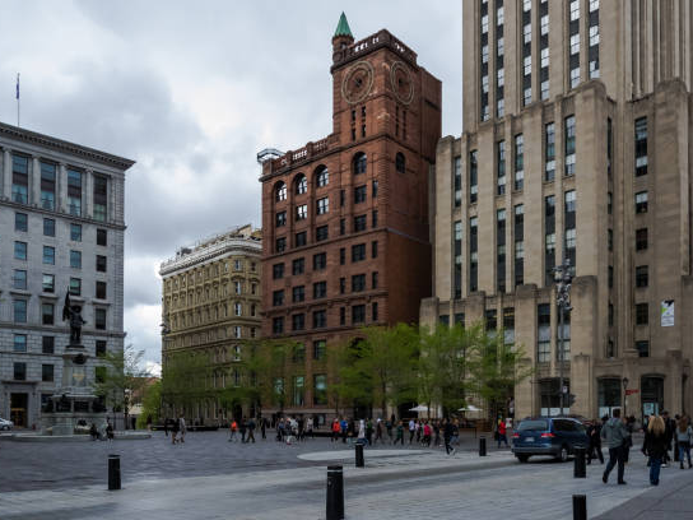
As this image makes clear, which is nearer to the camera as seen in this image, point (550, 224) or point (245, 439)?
point (245, 439)

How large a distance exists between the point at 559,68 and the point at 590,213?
17244 millimetres

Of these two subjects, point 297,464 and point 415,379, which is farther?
point 415,379

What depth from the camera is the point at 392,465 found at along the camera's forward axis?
29508 millimetres

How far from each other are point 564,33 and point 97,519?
73777 mm

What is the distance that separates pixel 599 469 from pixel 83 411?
3526 centimetres

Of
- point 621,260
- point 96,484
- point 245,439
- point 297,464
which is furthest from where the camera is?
point 621,260

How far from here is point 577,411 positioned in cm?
6653

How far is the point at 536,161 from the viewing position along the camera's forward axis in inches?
2954

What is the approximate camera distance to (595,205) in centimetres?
6959

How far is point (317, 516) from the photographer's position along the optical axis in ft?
48.8

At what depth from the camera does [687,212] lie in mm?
70732

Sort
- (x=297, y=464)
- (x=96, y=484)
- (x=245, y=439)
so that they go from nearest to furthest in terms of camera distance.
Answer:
(x=96, y=484) < (x=297, y=464) < (x=245, y=439)

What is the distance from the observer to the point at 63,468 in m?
27.7

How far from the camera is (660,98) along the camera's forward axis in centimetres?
7155

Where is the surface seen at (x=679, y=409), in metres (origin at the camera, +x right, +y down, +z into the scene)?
(26.01, 11.69, 62.69)

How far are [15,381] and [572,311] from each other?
53038 millimetres

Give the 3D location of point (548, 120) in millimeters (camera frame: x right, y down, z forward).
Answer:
(18857, -13023, 75036)

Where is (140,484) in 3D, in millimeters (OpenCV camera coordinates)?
(-5533, 6049, 21667)

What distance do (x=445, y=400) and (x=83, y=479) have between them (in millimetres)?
39866

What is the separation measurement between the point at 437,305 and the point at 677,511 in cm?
6449

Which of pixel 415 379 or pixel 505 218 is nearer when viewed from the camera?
pixel 415 379

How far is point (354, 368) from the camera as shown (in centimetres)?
7012
